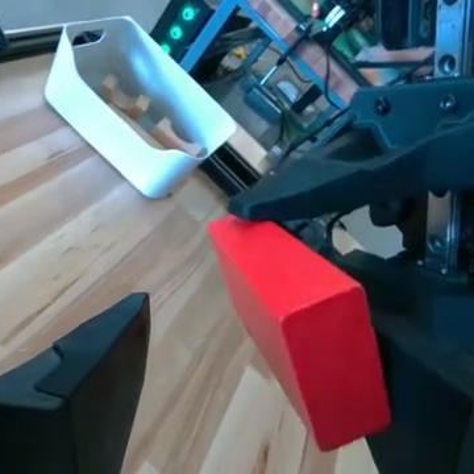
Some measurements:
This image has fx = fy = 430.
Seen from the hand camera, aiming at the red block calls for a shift up.
